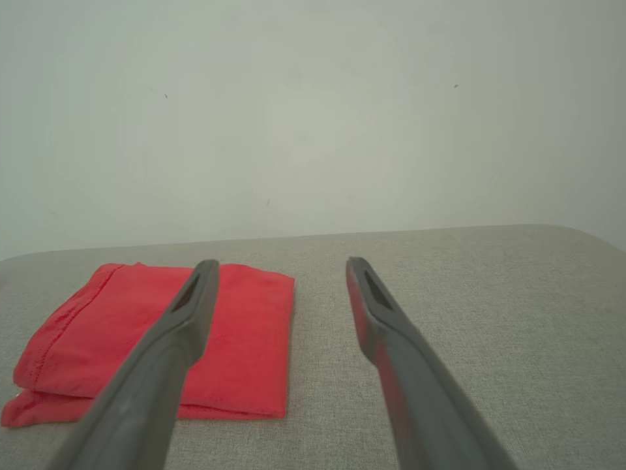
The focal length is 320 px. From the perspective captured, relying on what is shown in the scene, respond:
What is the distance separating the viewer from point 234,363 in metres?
0.225

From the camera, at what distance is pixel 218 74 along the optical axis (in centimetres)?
59.9

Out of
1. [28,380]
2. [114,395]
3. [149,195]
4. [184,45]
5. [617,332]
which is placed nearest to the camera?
[114,395]

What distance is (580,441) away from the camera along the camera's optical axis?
0.190 meters

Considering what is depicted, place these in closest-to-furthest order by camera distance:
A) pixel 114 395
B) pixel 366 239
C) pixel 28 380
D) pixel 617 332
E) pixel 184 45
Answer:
pixel 114 395 → pixel 28 380 → pixel 617 332 → pixel 366 239 → pixel 184 45

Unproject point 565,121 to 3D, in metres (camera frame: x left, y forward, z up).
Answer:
(-0.452, 0.587, 0.203)

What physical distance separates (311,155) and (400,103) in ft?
0.623

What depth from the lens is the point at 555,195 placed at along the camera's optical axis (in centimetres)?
64.1

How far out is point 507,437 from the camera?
0.645 feet

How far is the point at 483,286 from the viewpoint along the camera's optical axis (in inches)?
13.11

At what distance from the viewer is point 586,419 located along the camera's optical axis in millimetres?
202

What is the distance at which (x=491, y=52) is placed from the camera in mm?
554

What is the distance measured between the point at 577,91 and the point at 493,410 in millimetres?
613

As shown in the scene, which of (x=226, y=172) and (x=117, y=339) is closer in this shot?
(x=117, y=339)

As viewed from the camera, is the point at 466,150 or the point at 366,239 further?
the point at 466,150

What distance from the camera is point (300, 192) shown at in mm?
679

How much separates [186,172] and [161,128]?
10.2 centimetres

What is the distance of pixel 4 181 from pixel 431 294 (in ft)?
3.278

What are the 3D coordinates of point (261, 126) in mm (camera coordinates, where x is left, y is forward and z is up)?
(104, 630, 216)

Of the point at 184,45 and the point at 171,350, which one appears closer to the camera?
the point at 171,350

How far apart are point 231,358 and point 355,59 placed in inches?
21.62

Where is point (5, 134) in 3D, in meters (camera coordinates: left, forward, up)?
(0.722, 0.678, 0.238)

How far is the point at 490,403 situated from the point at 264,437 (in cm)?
15.2
